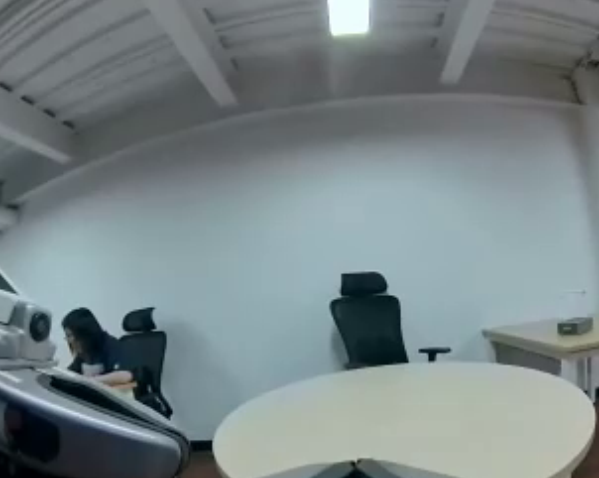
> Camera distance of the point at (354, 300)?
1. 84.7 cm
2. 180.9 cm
2
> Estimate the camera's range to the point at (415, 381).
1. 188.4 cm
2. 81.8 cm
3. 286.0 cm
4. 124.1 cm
2
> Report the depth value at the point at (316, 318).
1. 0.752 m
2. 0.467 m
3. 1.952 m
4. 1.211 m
3
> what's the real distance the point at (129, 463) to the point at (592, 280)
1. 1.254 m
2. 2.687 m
2
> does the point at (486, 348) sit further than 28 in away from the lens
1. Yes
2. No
1
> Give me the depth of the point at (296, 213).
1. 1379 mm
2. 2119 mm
2
